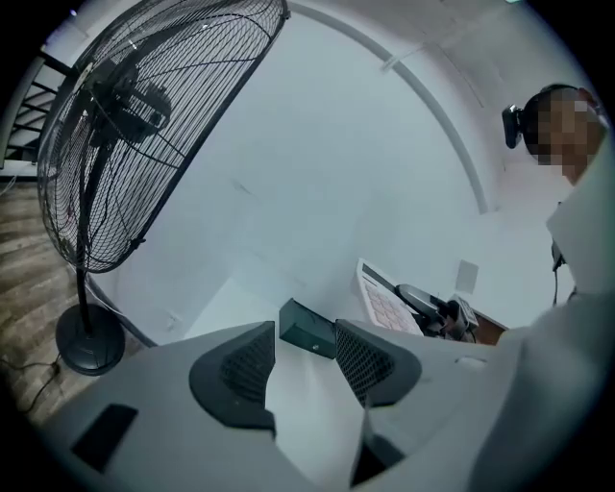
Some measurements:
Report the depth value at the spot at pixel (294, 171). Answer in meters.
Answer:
Around 0.498 m
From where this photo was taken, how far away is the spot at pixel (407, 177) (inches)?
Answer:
Around 23.0 in
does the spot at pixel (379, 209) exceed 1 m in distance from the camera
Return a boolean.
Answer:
False
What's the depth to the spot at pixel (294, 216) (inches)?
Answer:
Around 20.8 in
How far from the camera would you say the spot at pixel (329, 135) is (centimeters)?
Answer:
Around 49.2 cm
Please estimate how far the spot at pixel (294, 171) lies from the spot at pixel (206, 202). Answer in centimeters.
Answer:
Around 34.7 cm
